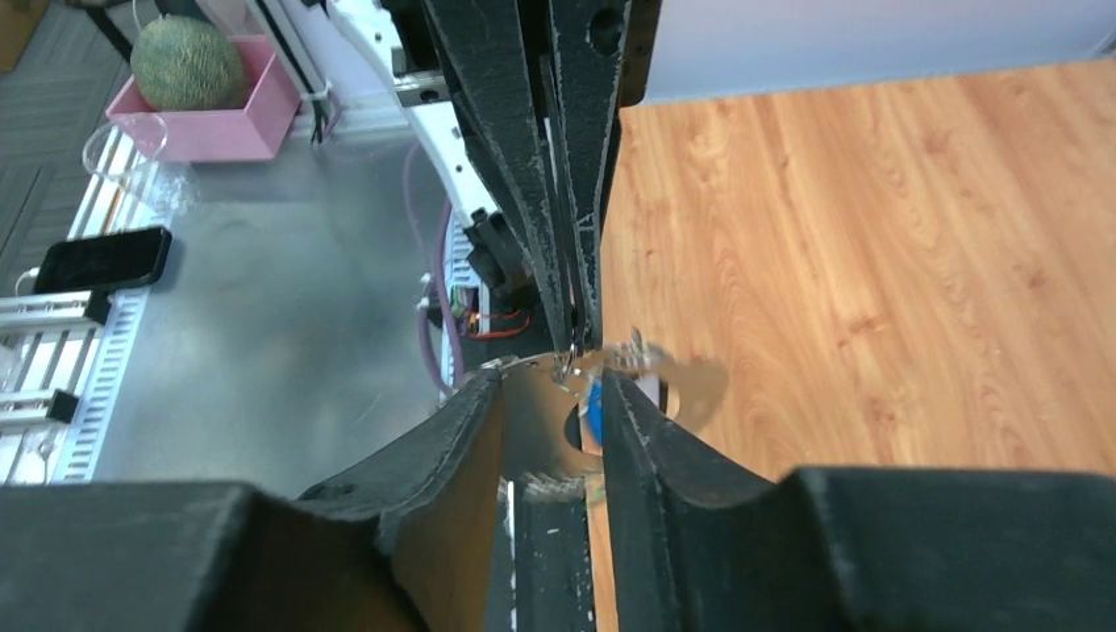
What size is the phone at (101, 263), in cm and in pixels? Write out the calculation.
True size ≈ 14.7 cm
Edge pixels: (39, 272), (166, 254)
Apparent size = √((166 − 39)² + (272 − 254)²) = 128 px
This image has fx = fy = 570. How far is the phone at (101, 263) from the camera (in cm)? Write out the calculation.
Depth = focal length × true size ÷ apparent size = 570 × 14.7 ÷ 128 = 65.5 cm
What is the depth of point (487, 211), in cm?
45.1
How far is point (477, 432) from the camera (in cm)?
10.6
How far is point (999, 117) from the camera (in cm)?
64.9
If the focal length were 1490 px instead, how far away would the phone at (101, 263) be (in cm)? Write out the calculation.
Depth = focal length × true size ÷ apparent size = 1490 × 14.7 ÷ 128 = 171.1 cm
